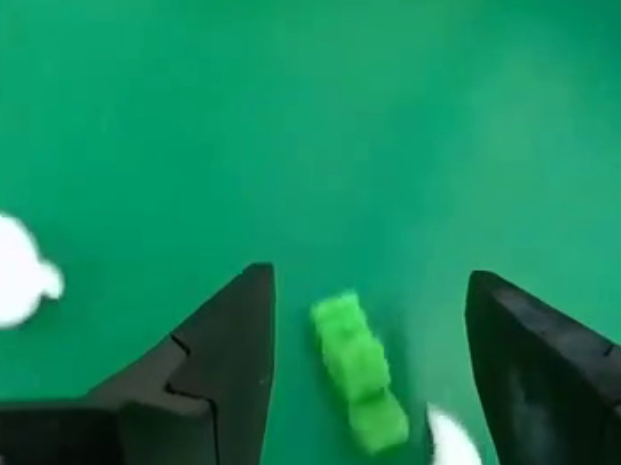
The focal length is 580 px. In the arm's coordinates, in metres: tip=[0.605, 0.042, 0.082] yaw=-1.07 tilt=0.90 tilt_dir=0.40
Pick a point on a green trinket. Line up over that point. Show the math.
Green trinket: at (356, 370)
Where the gripper would land: (345, 348)
Error right in the image ≈ 0.002 m
Error up in the image ≈ -0.005 m
Image right, in the arm's axes = (cos(yaw), sin(yaw)) = (cos(-1.07), sin(-1.07)) = (0.480, -0.877)
Image up, in the arm's axes = (-sin(yaw), cos(yaw)) = (0.877, 0.480)
Move = error right × image right + error up × image up = 0.002 × (0.480, -0.877) + (-0.005) × (0.877, 0.480) = (-0.003, -0.004) m
Goal = tip + move = (0.605, 0.042) + (-0.003, -0.004) = (0.602, 0.038) m
Distance to move = √((-0.003)² + (-0.004)²) = 0.005 m
Already lined up (within 0.02 m)? 0.005 < 0.02, so yes
